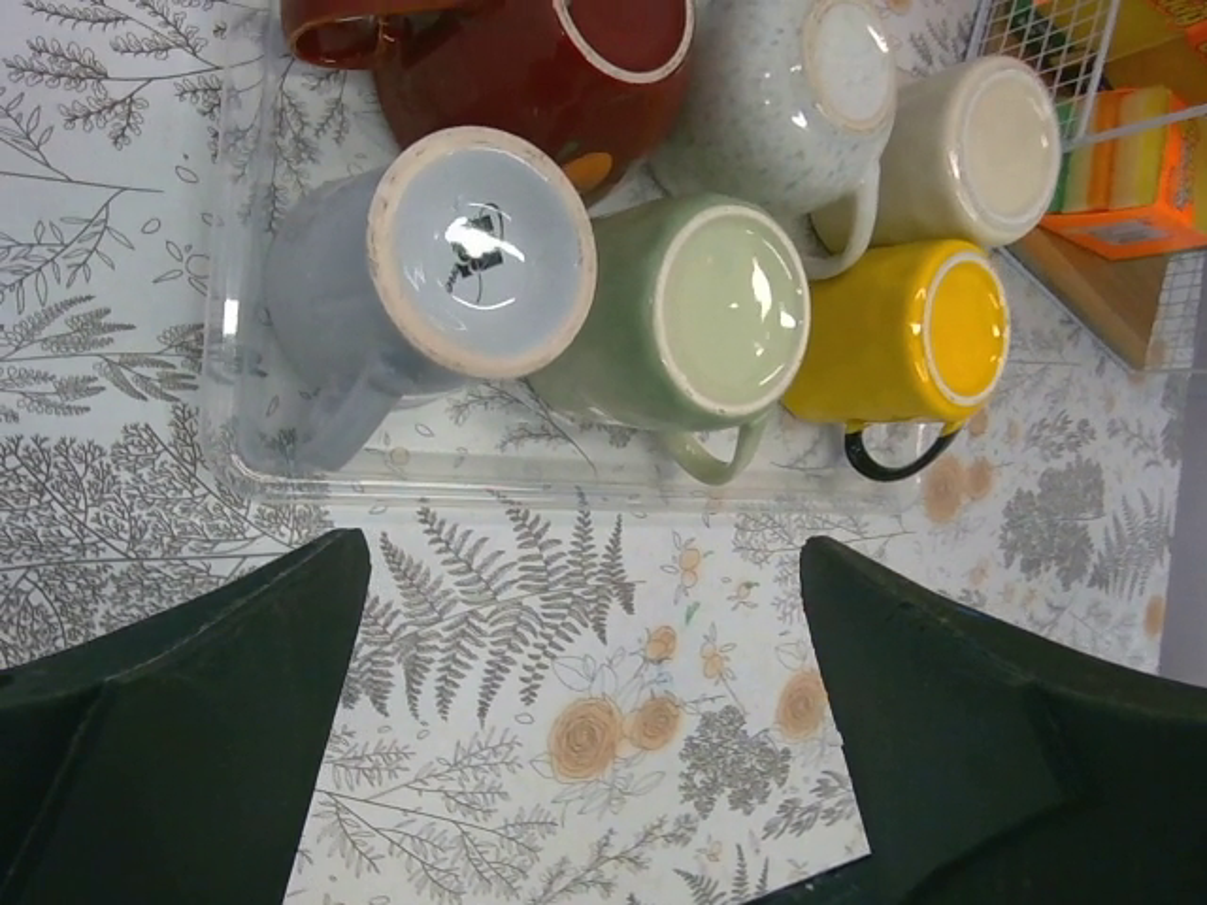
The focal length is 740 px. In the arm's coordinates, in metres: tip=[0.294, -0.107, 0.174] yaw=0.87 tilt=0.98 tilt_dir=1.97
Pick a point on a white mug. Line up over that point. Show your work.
White mug: pixel (970, 161)
Where the gripper would land: (354, 491)
Offset right in the picture: about 0.238 m
Offset up in the picture: about 0.143 m
Picture right, in the arm's axes = (cos(yaw), sin(yaw)) = (cos(0.87), sin(0.87)) = (0.645, 0.764)
Picture up, in the arm's axes = (-sin(yaw), cos(yaw)) = (-0.764, 0.645)
Move = offset right * picture right + offset up * picture up = 0.238 * (0.645, 0.764) + 0.143 * (-0.764, 0.645) = (0.044, 0.274) m
New position = tip + move = (0.294, -0.107) + (0.044, 0.274) = (0.338, 0.167) m
Length of the move = sqrt(0.044^2 + 0.274^2) = 0.278 m
Lined up already (within 0.02 m)? 0.278 >= 0.02, so no
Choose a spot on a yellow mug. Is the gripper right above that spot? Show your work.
Yellow mug: pixel (911, 329)
Where the gripper would land: (354, 491)
Offset right in the picture: about 0.208 m
Offset up in the picture: about 0.068 m
Picture right, in the arm's axes = (cos(yaw), sin(yaw)) = (cos(0.87), sin(0.87)) = (0.645, 0.764)
Picture up, in the arm's axes = (-sin(yaw), cos(yaw)) = (-0.764, 0.645)
Move = offset right * picture right + offset up * picture up = 0.208 * (0.645, 0.764) + 0.068 * (-0.764, 0.645) = (0.082, 0.203) m
New position = tip + move = (0.294, -0.107) + (0.082, 0.203) = (0.376, 0.096) m
Length of the move = sqrt(0.082^2 + 0.203^2) = 0.219 m
Lined up (within 0.02 m)? 0.219 >= 0.02, so no
